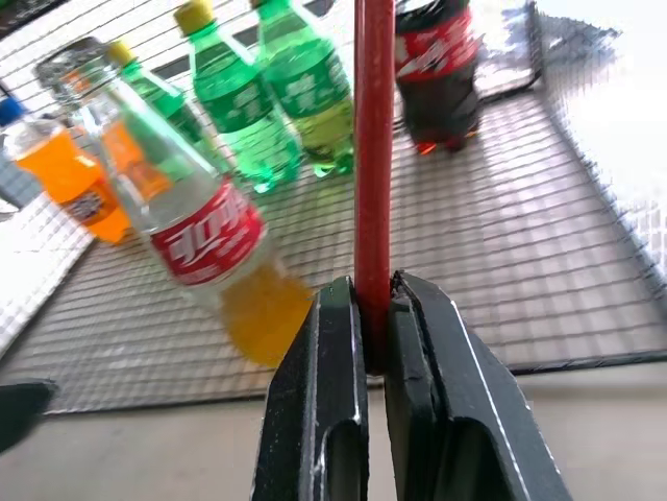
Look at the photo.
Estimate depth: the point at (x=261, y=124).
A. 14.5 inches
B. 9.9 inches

A

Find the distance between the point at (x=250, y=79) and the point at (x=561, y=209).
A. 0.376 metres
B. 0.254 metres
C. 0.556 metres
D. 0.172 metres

B

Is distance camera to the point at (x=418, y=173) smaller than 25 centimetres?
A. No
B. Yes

A

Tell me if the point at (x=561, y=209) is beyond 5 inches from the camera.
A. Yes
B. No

A

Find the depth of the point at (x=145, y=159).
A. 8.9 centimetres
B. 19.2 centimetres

B

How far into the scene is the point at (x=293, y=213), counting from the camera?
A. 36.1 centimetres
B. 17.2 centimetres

A

